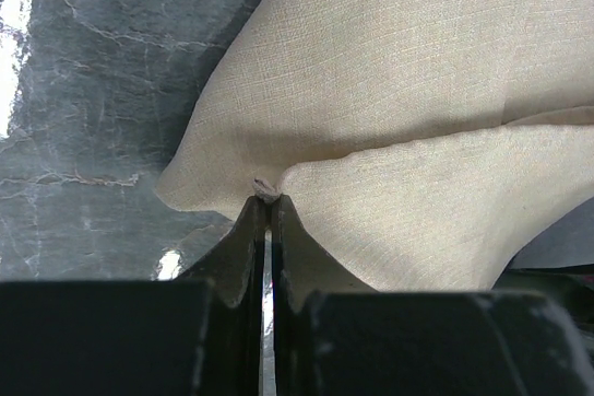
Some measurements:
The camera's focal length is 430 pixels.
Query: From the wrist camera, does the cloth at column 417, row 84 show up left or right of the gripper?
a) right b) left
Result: a
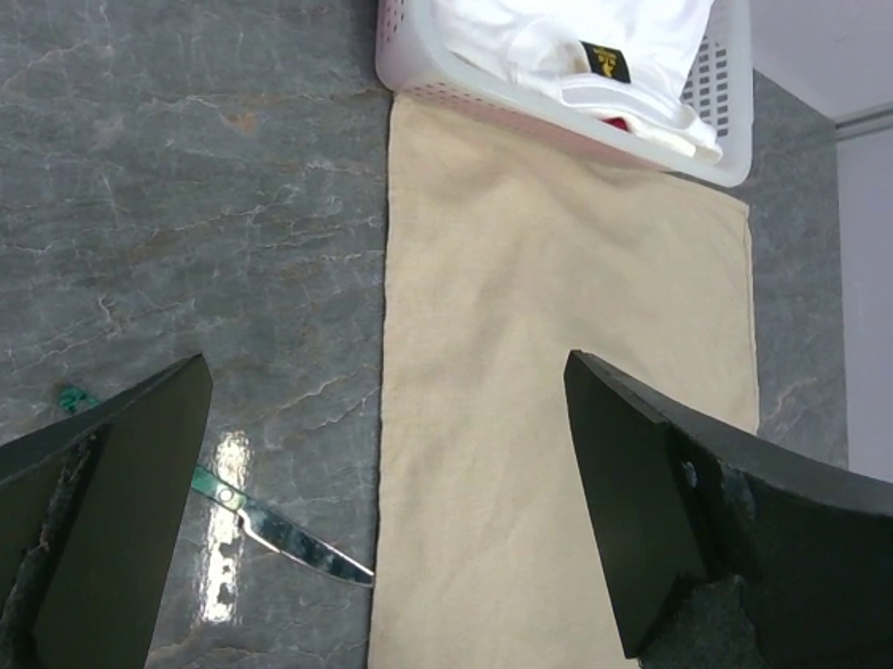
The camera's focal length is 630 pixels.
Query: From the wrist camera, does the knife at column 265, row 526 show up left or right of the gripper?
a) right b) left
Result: b
